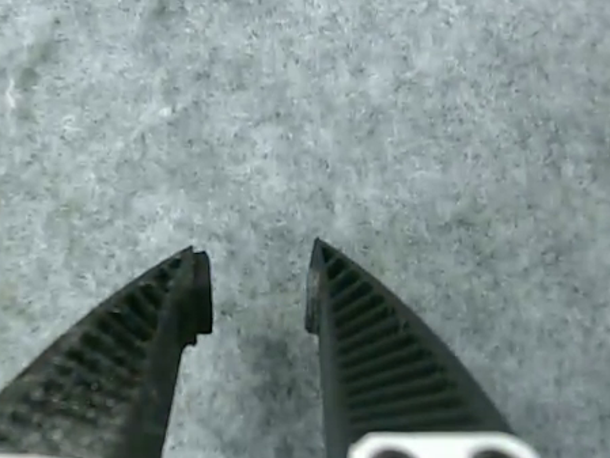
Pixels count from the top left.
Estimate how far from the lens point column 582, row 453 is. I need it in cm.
Approximately 14.3 centimetres.
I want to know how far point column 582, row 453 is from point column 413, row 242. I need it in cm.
Approximately 5.6 centimetres.
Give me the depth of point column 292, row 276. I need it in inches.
Approximately 5.8 inches.
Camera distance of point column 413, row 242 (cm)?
Approximately 15.0 centimetres.
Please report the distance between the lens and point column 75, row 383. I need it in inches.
Approximately 3.6 inches.
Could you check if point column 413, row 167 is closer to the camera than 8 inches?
Yep.
